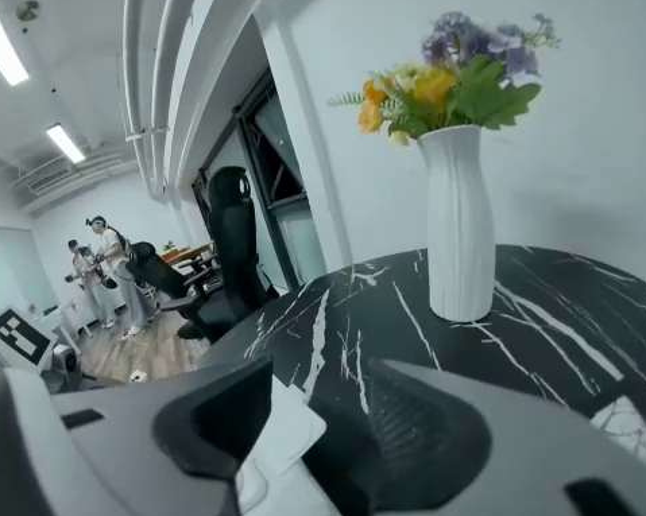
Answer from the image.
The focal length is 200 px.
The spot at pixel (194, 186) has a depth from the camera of 3.19 m.
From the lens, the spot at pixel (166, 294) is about 1.32 m away.
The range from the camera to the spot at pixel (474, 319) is 0.23 m.
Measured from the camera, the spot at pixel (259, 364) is 0.09 m away.
